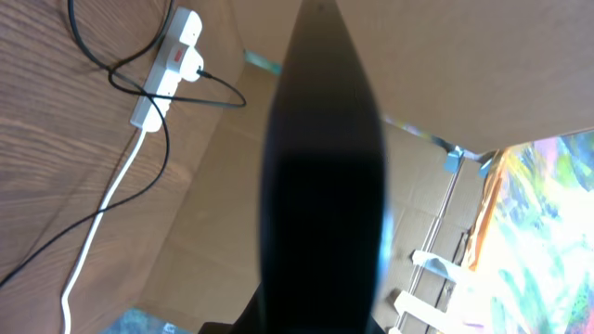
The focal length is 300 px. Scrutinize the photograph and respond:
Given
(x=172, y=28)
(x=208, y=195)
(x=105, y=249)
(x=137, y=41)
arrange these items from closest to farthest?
(x=137, y=41), (x=172, y=28), (x=105, y=249), (x=208, y=195)

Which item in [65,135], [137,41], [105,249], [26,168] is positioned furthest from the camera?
[105,249]

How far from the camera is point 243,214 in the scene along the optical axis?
91.9cm

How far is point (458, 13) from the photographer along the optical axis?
42.9 centimetres

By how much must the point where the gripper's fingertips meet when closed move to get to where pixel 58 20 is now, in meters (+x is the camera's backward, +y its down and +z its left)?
(-0.198, -0.178, 0.233)

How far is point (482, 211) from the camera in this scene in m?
0.938

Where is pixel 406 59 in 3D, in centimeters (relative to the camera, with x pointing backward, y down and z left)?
(-58.8, -21.1, -21.2)

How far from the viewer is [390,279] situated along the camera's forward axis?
93.6 cm

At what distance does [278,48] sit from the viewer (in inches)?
30.47

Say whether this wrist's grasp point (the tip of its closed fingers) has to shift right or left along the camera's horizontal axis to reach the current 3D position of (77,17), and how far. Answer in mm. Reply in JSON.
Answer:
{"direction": "left", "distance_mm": 229}

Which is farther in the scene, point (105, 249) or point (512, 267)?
point (512, 267)

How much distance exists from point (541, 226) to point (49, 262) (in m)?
1.232

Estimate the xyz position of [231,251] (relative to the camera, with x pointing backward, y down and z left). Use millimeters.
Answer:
(-910, 255, 200)

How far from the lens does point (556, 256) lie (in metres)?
0.932

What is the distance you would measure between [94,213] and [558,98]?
0.788m

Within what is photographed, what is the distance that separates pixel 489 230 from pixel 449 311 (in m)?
0.278

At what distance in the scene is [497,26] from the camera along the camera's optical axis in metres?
0.423

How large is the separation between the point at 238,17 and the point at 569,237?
1169 millimetres

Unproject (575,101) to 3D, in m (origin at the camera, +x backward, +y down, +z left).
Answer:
(-0.500, -0.110, -0.465)

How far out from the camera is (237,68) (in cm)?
87.8

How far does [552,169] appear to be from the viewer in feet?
3.127

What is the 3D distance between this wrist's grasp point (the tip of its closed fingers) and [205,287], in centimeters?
91.1

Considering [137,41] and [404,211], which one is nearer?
[137,41]

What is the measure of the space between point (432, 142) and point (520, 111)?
361mm

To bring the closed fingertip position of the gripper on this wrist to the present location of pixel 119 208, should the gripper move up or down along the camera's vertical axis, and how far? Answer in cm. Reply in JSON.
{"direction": "down", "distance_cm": 4.2}

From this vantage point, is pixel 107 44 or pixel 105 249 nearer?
pixel 107 44

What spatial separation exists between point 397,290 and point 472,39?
2.455 feet
